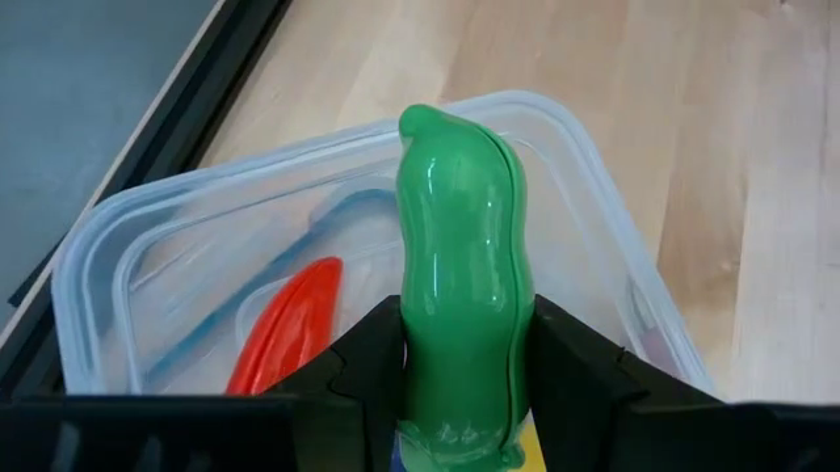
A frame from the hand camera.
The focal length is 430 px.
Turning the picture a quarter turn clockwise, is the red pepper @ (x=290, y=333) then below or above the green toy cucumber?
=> above
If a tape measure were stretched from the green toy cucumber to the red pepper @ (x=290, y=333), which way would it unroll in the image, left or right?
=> left
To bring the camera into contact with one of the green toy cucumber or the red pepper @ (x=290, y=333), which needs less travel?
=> the green toy cucumber
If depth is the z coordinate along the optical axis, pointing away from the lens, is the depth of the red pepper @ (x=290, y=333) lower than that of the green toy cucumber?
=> no
